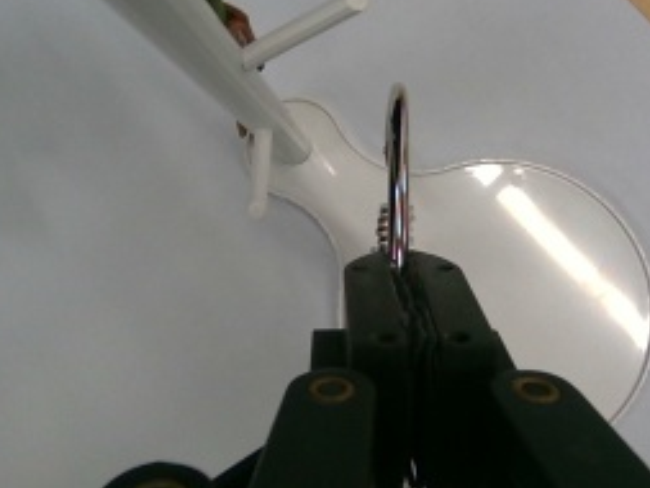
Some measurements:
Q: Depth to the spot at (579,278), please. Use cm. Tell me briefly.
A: The distance from the camera to the spot at (579,278) is 29.7 cm.
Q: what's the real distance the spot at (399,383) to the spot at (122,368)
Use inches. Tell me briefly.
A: The real-world distance between the spot at (399,383) and the spot at (122,368) is approximately 12.0 in.
